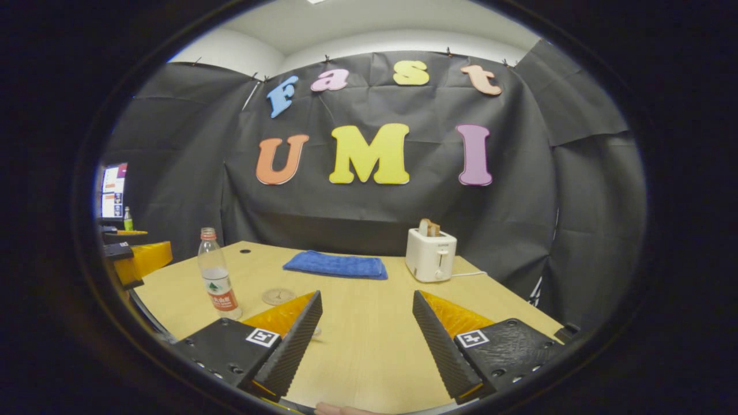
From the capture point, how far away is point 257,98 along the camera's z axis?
978 millimetres

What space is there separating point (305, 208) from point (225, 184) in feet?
2.046

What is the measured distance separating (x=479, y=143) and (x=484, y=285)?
639mm

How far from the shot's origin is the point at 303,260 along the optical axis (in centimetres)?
66.0

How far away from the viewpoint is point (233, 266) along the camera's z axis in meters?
0.546

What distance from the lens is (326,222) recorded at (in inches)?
32.58

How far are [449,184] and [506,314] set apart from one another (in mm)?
592

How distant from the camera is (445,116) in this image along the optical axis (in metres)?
0.716

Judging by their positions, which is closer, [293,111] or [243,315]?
[243,315]

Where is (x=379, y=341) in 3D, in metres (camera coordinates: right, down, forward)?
(0.016, 0.285, 0.275)

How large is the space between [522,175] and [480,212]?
0.913 feet

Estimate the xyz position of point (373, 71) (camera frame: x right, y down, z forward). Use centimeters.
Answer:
(1.8, -96.4, 82.0)

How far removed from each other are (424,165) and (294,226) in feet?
2.226

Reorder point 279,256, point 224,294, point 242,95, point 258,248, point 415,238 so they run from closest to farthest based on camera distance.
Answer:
1. point 224,294
2. point 415,238
3. point 279,256
4. point 258,248
5. point 242,95

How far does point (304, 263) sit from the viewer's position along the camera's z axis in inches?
24.93

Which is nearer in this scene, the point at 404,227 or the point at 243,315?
the point at 243,315

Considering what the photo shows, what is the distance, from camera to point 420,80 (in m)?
0.752

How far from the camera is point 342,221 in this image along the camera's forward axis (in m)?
0.816

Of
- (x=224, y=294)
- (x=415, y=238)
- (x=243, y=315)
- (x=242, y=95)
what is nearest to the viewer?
(x=224, y=294)

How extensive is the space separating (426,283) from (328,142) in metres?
0.831

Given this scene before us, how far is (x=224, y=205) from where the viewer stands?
879 mm

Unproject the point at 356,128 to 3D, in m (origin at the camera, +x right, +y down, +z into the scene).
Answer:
(-0.073, -0.462, 0.826)

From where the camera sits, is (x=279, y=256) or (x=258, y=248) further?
(x=258, y=248)
